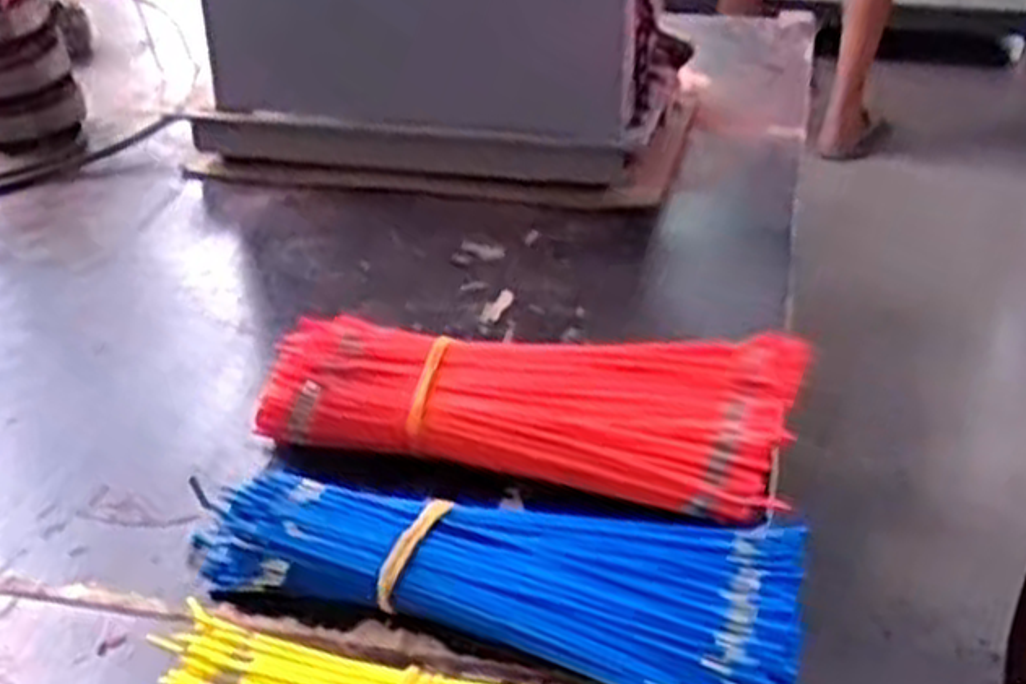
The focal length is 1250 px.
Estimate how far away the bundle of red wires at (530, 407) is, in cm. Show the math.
Opposite edges: (253, 411), (790, 432)
Real span ≈ 25.7 cm
Span in the image = √((790 − 253)² + (432 − 411)²) = 537 px
Distance = focal length × real span ÷ span in the image = 1250 × 25.7 ÷ 537 = 59.8 cm
